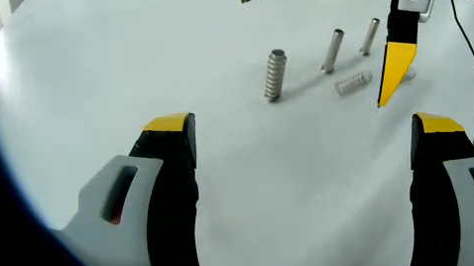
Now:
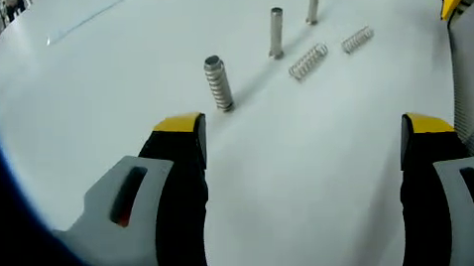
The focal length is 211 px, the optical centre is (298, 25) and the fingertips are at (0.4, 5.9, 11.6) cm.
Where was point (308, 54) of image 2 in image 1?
[355, 76]
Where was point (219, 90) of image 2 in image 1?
[274, 80]
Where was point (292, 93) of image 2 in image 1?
[333, 104]
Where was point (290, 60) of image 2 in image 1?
[338, 77]
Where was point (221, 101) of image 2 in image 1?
[271, 91]
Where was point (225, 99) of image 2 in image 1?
[275, 90]
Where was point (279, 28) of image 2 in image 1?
[336, 47]
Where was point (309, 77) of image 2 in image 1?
[351, 96]
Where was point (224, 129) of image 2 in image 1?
[265, 115]
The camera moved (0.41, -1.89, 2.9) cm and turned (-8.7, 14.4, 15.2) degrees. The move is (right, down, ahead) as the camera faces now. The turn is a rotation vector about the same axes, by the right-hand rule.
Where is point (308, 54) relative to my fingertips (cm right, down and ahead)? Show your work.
Match in image 1: (355, 76)
Lens distortion: too large to triangulate
Estimated depth: about 22.6 cm
Right of the camera = (x - centre x) * depth / focal length = (308 - 298) * 22.6 / 211 = 1.1 cm
Down from the camera = (y - centre y) * depth / focal length = (54 - 25) * 22.6 / 211 = 3.1 cm
Offset = (right, down, depth) - fingertips = (1.1, 3.1, 22.6) - (0.4, 5.9, 11.6) = (0.7, -2.8, 11.0) cm
Would the fingertips close on that exact spot? no
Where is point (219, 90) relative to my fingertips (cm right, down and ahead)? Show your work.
Match in image 1: (274, 80)
Lens distortion: too large to triangulate
Estimated depth: about 15.0 cm
Right of the camera: about -6.2 cm
Down from the camera: about 5.0 cm
Offset = (right, down, depth) - fingertips = (-6.2, 5.0, 15.0) - (0.4, 5.9, 11.6) = (-6.6, -0.9, 3.4) cm
Would the fingertips close on that exact spot? no
